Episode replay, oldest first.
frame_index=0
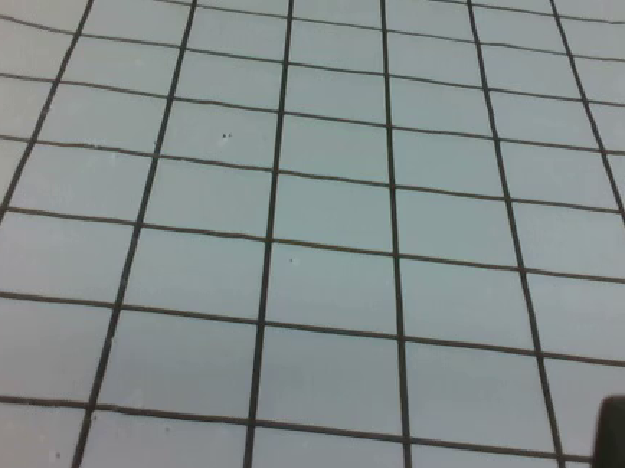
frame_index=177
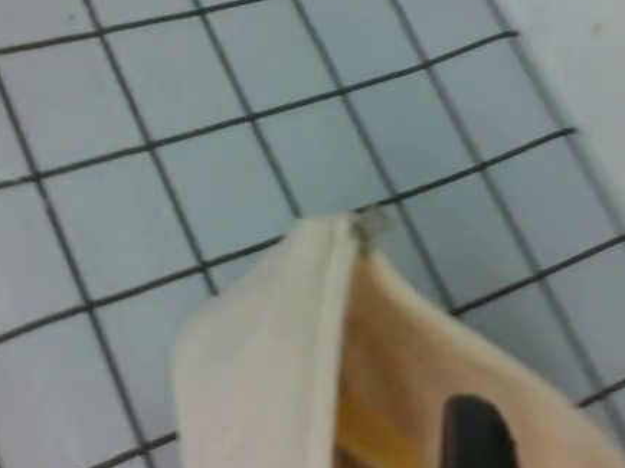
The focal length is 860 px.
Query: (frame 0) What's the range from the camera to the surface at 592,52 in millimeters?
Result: Approximately 492 mm.
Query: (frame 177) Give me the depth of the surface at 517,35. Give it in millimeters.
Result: I'd estimate 441 mm.
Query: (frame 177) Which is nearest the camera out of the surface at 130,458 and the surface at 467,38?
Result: The surface at 130,458, it seems.
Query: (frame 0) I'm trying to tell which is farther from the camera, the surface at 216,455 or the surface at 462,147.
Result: The more distant is the surface at 462,147.
